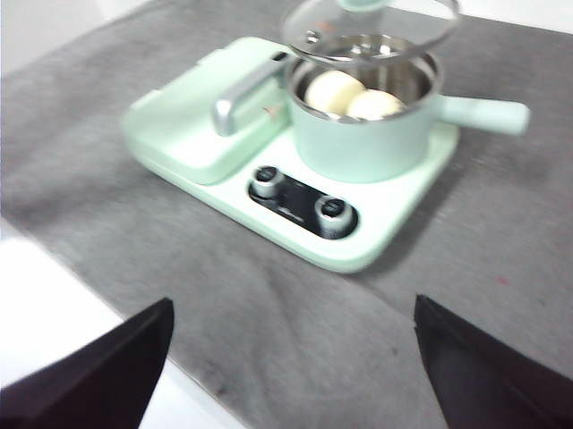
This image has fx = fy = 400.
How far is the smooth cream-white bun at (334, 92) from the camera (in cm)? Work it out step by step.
Physical span: about 4.6 cm
Edges: (315, 77), (348, 104)
Apparent span = sqrt((348 - 315)^2 + (104 - 77)^2) = 43 px
Depth = focal length * physical span / apparent span = 400 * 4.6 / 43 = 42.8 cm
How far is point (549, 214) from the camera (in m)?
0.444
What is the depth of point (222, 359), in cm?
37.6
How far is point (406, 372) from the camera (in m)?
0.351
